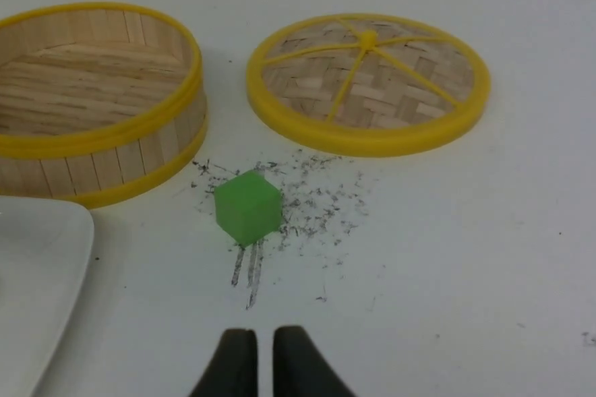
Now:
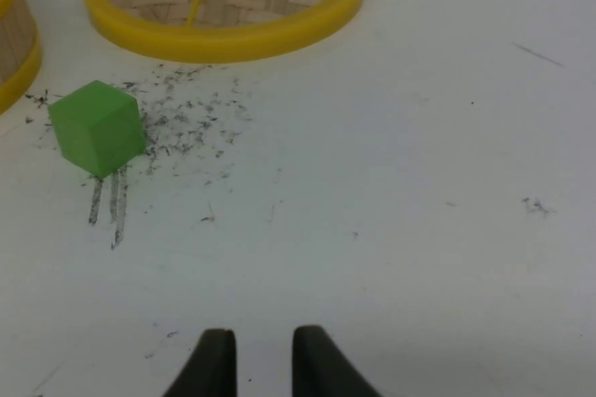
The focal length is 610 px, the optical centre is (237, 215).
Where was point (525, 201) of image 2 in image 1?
[584, 335]
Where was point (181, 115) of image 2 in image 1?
[311, 201]
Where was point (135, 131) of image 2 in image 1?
[275, 215]
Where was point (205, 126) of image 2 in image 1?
[329, 214]
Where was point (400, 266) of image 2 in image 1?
[468, 371]
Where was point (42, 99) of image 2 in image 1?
[205, 167]
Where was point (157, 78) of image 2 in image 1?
[295, 162]
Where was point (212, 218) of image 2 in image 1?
[325, 298]
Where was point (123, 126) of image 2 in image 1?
[267, 211]
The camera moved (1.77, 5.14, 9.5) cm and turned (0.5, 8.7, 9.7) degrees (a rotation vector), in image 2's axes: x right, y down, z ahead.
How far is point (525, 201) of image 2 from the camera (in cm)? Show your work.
Match in image 1: (584, 335)
Lens distortion: small
With the camera's turn undone = (584, 335) rotated by (-0.5, -8.7, -9.7) degrees = (485, 283)
Shift in y = 283 - 201 = 82 px
Pixels from centre = 283 - 215 = 68 px
Depth = (focal length * move down - pixels from centre * move ahead) / shift = (610 * 5.14 - 68 * 9.5) / 82 = (3135.4 - 646) / 82 = 2489.4 / 82 = 30.4 cm
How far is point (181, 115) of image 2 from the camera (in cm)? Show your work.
Match in image 1: (311, 201)
Lens distortion: small
With the camera's turn undone = (311, 201) rotated by (-0.5, -8.7, -9.7) degrees = (216, 202)
Shift in y = 202 - 115 = 87 px
Pixels from centre = 202 - 215 = -13 px
Depth = (focal length * move down - pixels from centre * move ahead) / shift = (610 * 5.14 - (-13) * 9.5) / 87 = (3135.4 - (-123.5)) / 87 = 3258.9 / 87 = 37.5 cm
